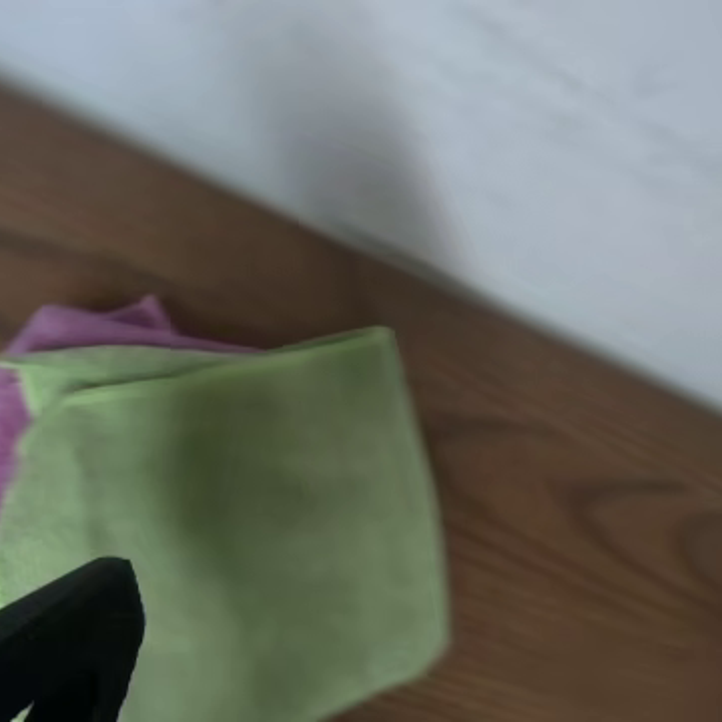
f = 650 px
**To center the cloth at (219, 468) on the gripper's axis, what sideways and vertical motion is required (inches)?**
left by 2.9; down by 2.4

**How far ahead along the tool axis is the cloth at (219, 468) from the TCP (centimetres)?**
11.7

